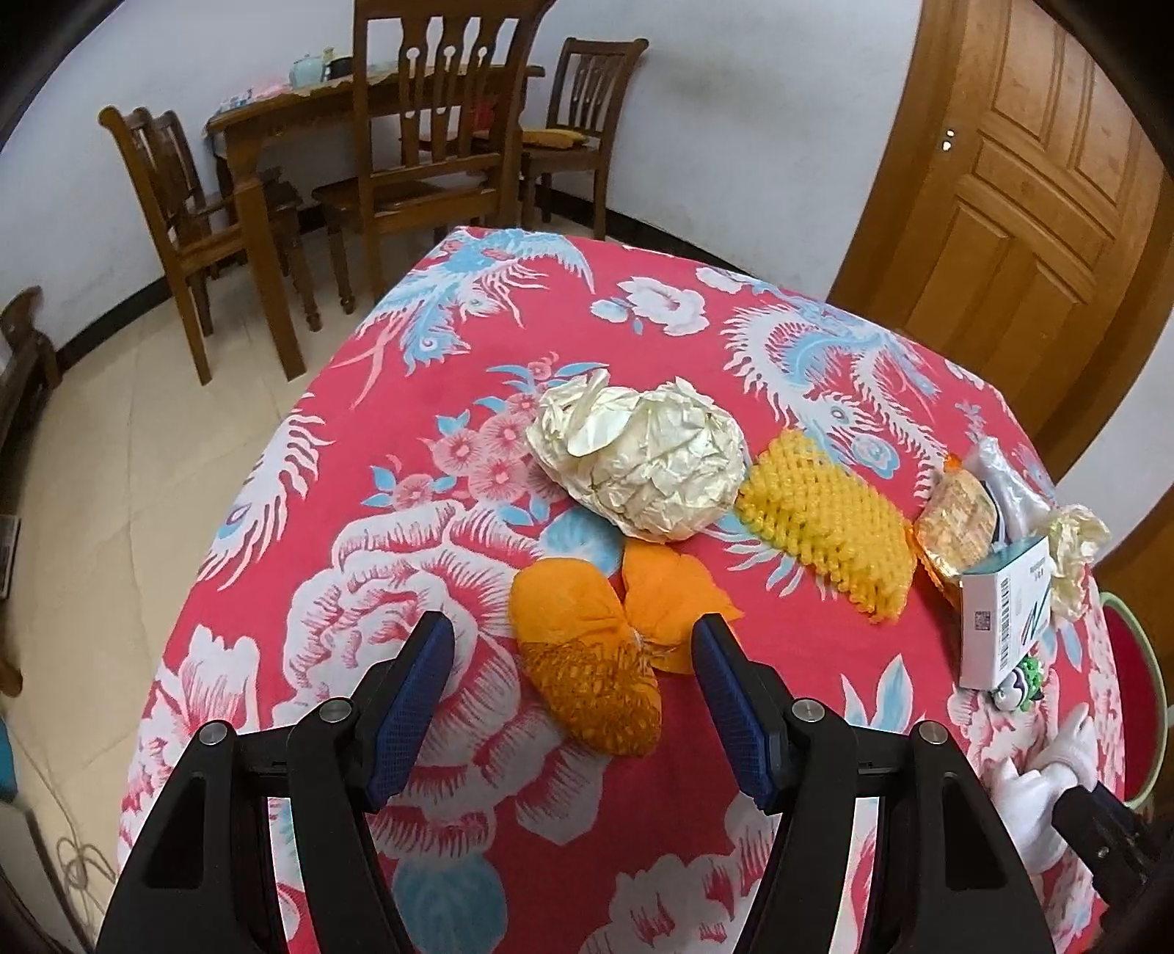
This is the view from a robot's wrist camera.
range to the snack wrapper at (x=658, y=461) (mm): 123
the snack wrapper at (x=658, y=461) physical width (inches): 2.6
